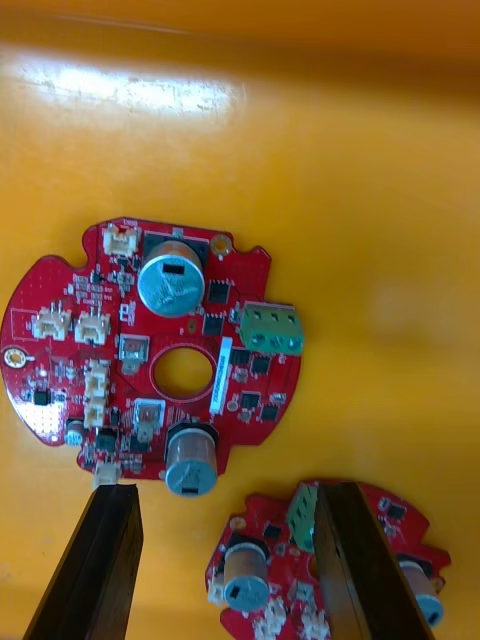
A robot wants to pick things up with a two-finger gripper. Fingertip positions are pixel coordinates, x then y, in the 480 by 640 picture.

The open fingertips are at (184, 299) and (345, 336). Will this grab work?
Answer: No

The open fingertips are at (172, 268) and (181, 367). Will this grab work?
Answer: No

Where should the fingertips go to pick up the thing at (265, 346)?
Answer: [[263, 367], [273, 270]]

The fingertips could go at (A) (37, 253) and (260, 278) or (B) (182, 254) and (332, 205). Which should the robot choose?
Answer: A

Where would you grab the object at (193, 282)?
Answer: [[155, 357], [188, 169]]

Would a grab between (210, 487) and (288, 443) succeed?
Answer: No

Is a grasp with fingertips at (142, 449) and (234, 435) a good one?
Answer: Yes

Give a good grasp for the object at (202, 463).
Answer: [[131, 452], [247, 446]]

